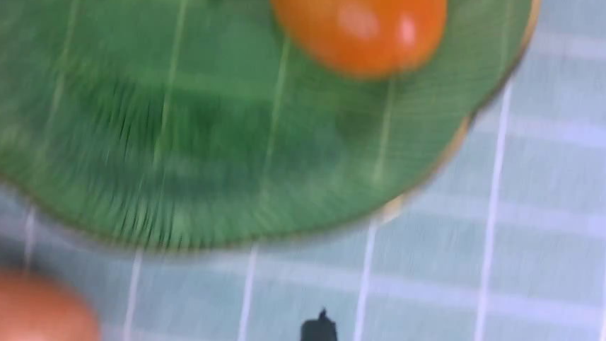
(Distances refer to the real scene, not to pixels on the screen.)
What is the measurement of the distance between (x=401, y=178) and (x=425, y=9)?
65mm

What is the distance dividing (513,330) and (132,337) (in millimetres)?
159

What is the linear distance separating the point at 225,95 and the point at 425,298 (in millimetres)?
122

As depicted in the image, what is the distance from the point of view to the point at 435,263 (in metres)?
0.271

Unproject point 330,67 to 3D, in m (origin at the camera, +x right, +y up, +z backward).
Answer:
(0.012, 0.044, -0.279)

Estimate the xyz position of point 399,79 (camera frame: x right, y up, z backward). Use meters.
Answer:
(0.040, 0.038, -0.274)

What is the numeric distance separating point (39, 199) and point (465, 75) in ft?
0.558

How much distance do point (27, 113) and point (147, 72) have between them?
0.054 m

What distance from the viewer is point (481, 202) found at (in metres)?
0.276

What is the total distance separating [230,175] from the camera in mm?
269

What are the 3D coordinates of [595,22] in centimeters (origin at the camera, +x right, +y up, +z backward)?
(12.5, 6.2, -29.0)

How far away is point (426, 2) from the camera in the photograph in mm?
251

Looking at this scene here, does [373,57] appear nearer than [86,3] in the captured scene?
Yes

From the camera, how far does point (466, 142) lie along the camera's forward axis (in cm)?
28.1

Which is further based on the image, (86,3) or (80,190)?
(86,3)

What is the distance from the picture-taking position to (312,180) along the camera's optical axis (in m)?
0.262

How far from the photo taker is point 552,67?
0.286 metres

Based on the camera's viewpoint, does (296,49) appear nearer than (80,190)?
No

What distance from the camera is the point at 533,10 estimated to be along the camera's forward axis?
0.798 feet

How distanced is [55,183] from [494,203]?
18.0 centimetres

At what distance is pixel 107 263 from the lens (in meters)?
0.273
